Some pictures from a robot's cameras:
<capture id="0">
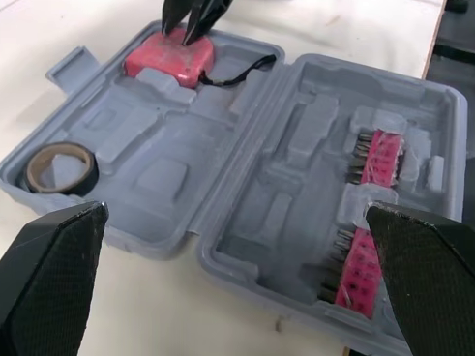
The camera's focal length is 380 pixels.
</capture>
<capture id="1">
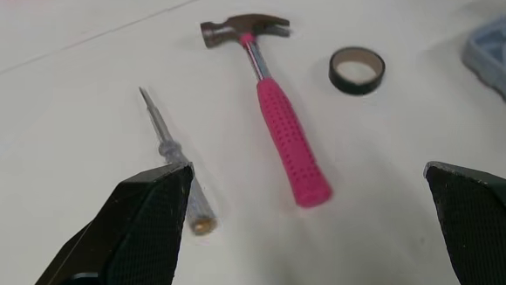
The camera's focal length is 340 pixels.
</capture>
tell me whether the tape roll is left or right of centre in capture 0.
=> left
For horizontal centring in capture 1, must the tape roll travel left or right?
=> left
